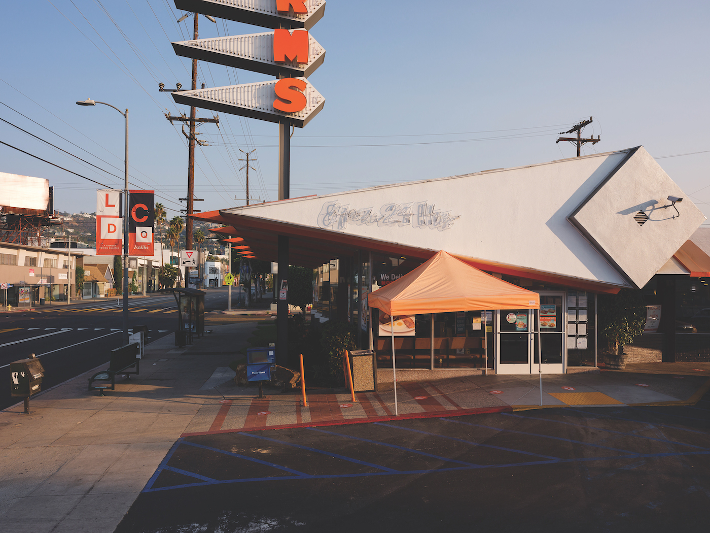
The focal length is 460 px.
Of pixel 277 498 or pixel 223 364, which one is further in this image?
pixel 223 364

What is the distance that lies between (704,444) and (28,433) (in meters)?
13.0

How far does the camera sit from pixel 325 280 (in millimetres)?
25281

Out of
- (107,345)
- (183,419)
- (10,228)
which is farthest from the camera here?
(10,228)

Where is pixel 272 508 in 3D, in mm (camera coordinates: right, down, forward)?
(-1104, 3218, 6109)

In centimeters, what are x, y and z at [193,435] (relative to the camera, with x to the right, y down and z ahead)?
(-322, 338, 918)

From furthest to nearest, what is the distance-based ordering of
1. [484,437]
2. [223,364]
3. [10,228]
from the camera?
[10,228] > [223,364] > [484,437]

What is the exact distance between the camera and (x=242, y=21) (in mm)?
14656

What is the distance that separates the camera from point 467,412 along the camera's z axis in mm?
10297

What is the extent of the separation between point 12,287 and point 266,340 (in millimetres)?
46372

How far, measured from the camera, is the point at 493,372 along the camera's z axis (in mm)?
13812

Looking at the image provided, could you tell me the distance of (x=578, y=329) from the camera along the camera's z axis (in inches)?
548

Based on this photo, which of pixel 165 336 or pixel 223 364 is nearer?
pixel 223 364

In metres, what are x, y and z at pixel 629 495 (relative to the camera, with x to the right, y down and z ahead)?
(3.76, 3.12, 6.27)

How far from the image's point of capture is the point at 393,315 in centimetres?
1036

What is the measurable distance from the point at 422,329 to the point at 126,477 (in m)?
8.68

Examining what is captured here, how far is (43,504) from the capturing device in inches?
248

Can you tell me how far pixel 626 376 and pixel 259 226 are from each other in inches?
450

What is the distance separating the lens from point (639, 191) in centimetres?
1327

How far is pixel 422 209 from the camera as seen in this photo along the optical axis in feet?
41.9

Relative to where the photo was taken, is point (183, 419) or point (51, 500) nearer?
point (51, 500)

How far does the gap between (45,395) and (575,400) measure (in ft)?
45.9

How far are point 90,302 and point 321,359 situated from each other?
192ft
